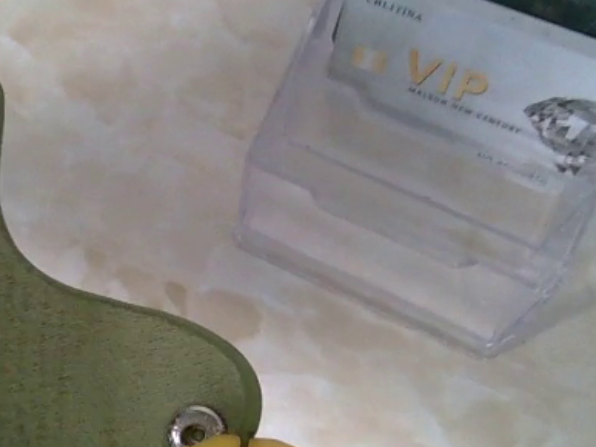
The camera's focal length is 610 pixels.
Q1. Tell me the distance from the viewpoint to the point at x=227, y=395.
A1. 3.6 in

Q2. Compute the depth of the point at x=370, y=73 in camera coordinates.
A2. 8.4 in

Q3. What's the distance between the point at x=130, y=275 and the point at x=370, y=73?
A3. 4.6 in

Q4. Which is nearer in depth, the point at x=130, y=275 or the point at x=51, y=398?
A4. the point at x=51, y=398

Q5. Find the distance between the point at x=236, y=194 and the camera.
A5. 9.5 in

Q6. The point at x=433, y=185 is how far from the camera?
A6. 9.4 in

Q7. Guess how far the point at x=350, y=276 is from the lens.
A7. 9.1 in

